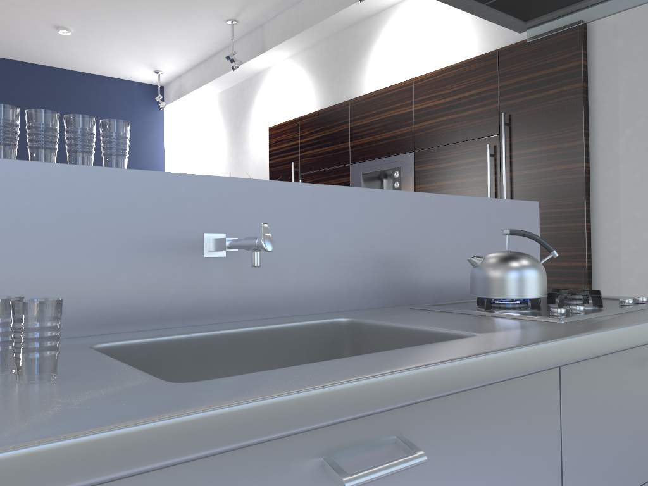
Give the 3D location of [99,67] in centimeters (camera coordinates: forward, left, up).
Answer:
(720, 288, 225)

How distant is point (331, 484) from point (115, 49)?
22.3ft

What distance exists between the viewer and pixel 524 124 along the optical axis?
3.76 m

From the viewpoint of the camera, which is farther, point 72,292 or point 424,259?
point 424,259

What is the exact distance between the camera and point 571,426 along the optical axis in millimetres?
1219

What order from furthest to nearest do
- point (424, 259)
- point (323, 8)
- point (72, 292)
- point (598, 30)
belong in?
point (323, 8)
point (598, 30)
point (424, 259)
point (72, 292)

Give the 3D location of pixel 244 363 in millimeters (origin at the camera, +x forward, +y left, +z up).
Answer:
(1404, 199, -302)

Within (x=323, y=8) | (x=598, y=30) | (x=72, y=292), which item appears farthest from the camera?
(x=323, y=8)

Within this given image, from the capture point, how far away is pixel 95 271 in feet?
4.24

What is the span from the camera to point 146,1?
17.5 feet

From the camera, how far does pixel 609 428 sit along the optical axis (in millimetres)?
1324

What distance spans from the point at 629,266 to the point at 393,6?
2907mm

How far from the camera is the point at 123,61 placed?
275 inches

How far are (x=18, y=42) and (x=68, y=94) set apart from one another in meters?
1.02

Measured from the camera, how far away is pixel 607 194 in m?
3.39

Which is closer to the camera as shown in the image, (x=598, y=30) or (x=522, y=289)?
(x=522, y=289)

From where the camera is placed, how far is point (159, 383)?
0.80 metres

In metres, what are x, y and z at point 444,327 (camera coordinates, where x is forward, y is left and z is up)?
(1.36, -0.29, -0.20)

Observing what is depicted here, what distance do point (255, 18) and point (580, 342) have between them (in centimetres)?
535

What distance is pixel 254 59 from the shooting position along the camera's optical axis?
610cm

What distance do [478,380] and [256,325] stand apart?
63 cm

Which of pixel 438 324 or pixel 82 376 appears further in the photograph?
pixel 438 324

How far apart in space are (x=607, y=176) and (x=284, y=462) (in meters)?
3.24
